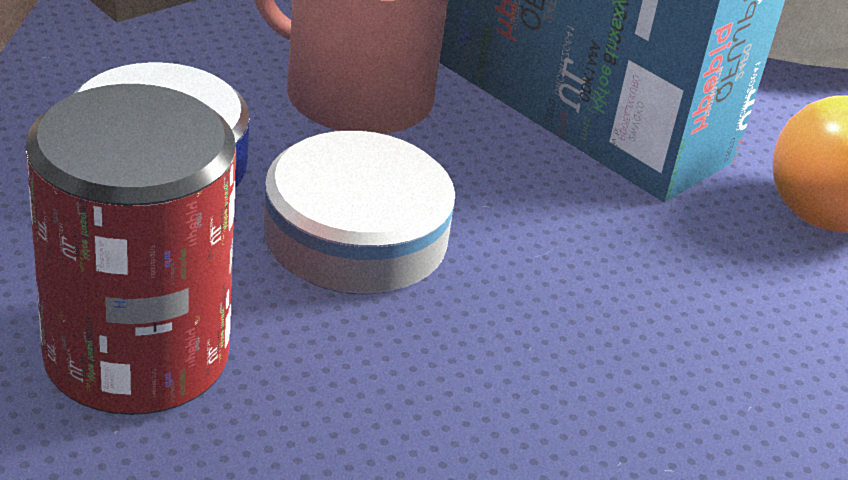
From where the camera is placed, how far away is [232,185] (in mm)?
504

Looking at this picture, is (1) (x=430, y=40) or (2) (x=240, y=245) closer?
(2) (x=240, y=245)

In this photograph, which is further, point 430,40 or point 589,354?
point 430,40

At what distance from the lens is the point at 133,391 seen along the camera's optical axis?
1.716ft

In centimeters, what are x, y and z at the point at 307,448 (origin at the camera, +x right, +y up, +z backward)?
(-4.5, -8.1, -53.3)

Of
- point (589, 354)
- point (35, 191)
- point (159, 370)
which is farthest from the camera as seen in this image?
point (589, 354)

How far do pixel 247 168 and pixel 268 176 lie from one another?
0.198ft

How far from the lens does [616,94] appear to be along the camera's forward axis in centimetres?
68.4

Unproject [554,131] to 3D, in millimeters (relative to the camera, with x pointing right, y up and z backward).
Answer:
(69, 57, -725)

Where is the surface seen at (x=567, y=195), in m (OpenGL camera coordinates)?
(0.071, 0.022, -0.685)

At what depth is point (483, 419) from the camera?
556mm

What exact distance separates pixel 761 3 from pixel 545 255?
0.515 feet

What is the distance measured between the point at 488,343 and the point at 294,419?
96mm

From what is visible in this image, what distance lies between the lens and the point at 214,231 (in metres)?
0.499

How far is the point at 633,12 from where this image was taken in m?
0.657

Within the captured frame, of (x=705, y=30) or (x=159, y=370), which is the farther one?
(x=705, y=30)

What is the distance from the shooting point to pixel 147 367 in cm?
51.7

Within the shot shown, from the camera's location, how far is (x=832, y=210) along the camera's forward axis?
2.152 ft

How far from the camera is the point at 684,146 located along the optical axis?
67.1cm

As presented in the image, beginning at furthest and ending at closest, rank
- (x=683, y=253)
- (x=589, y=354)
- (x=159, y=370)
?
(x=683, y=253) > (x=589, y=354) > (x=159, y=370)

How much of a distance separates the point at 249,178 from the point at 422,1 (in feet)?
0.395

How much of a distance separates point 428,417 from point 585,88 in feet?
0.728

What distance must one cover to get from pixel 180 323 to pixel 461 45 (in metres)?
0.299
